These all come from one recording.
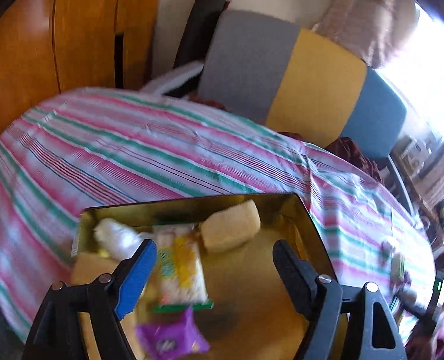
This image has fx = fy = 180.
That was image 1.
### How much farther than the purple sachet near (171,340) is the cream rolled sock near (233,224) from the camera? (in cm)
~7.2 cm

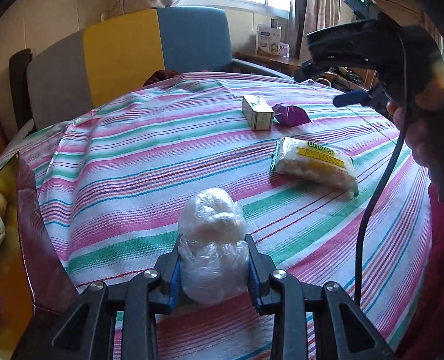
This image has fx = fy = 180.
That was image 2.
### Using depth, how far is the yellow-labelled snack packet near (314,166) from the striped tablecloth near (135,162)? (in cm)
~19.2 cm

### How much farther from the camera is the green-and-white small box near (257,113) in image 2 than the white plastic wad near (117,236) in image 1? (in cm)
7.8 cm

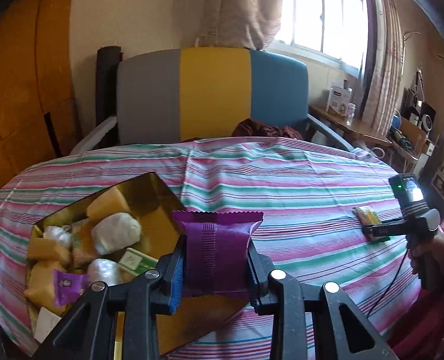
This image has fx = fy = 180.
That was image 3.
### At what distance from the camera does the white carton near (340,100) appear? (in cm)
~101.7 cm

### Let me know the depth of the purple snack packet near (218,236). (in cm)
~9.4 cm

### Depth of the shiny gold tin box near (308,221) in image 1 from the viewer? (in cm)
~21.8 cm

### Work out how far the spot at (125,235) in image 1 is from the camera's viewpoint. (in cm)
~16.5 cm

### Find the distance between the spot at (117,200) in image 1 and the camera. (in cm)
~23.2 cm

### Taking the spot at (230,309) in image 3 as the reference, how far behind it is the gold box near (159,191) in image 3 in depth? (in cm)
~15.2 cm

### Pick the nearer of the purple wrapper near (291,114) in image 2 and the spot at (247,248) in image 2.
the spot at (247,248) in image 2

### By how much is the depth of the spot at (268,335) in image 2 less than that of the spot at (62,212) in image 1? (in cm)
11.5 cm

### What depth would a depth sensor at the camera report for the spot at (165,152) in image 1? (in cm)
~31.0 cm

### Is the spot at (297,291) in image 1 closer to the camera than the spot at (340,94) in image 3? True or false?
true

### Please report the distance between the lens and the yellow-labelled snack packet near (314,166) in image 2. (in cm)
~17.0 cm

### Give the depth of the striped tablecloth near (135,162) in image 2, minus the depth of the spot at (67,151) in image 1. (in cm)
-7.4 cm

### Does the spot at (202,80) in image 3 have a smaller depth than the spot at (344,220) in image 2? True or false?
false

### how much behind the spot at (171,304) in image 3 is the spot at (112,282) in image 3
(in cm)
~10.9 cm

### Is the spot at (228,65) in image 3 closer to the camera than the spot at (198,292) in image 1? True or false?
false

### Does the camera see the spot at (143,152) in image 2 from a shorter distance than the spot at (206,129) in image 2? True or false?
true

